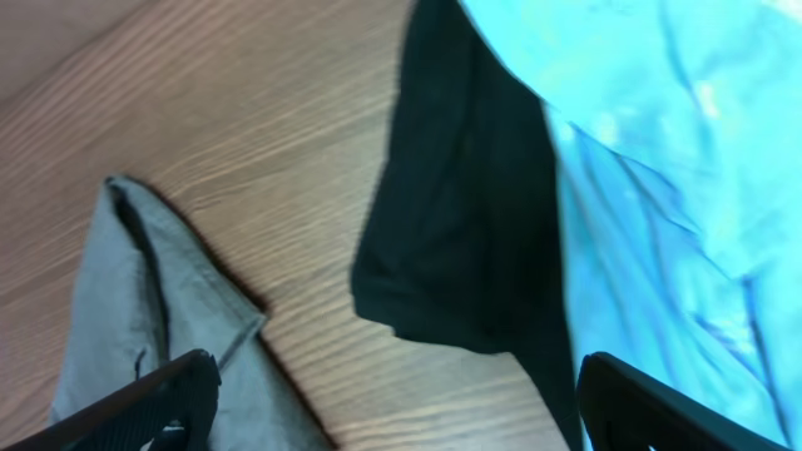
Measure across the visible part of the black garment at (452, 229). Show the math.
Actual span ≈ 12.9 cm
Edges: (362, 238), (557, 219)
Span in pixels = √((557 - 362)² + (238 - 219)²) = 196 px
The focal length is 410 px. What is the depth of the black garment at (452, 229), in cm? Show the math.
Depth = focal length × actual span / span in pixels = 410 × 12.9 / 196 = 27.0 cm
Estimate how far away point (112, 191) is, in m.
0.339
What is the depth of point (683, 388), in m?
0.230
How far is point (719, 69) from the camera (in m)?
0.207
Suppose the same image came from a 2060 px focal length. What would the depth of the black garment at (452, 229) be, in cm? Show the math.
Depth = focal length × actual span / span in pixels = 2060 × 12.9 / 196 = 135.6 cm
